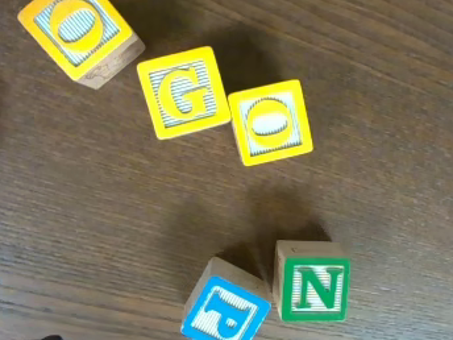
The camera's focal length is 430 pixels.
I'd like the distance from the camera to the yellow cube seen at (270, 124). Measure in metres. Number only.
0.176
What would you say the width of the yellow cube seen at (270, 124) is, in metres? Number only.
0.030
